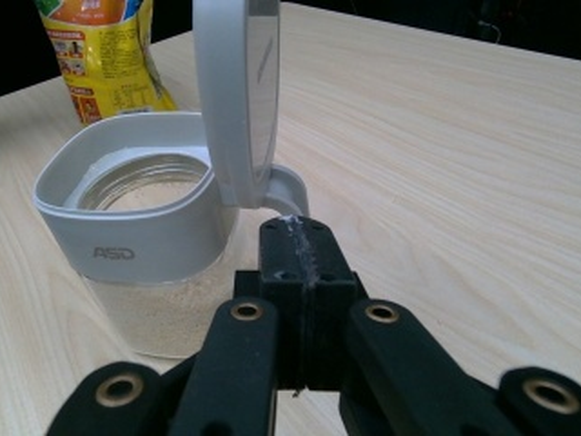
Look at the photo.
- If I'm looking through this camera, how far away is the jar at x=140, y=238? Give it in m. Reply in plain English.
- Seen from the camera, the jar at x=140, y=238 lies at a depth of 0.141 m.
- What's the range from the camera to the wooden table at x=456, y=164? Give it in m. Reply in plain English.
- The distance from the camera to the wooden table at x=456, y=164 is 0.317 m.
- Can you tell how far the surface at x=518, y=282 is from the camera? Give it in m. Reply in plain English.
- The camera sees the surface at x=518, y=282 at a depth of 0.233 m.
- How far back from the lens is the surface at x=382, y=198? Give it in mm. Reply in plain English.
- The surface at x=382, y=198 lies at roughly 291 mm from the camera.
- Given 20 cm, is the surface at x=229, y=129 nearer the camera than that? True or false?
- True
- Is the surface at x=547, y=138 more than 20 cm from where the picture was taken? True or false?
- True
